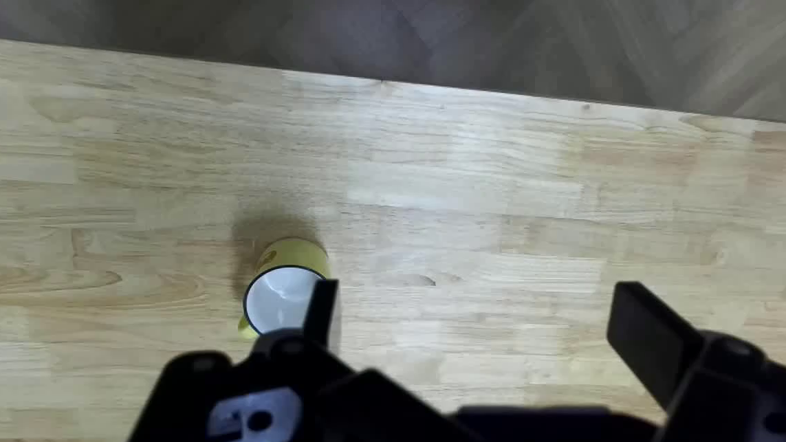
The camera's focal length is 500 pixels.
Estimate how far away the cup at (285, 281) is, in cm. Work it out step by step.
True span ≈ 11.9 cm
Endpoints: (255, 337), (308, 241)
Span in pixels = sqrt((308 - 255)^2 + (337 - 241)^2) = 110 px
Depth = focal length * true span / span in pixels = 500 * 11.9 / 110 = 54.1 cm
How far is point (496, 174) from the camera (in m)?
0.582
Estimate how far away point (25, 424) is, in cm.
64.9
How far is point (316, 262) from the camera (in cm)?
53.9
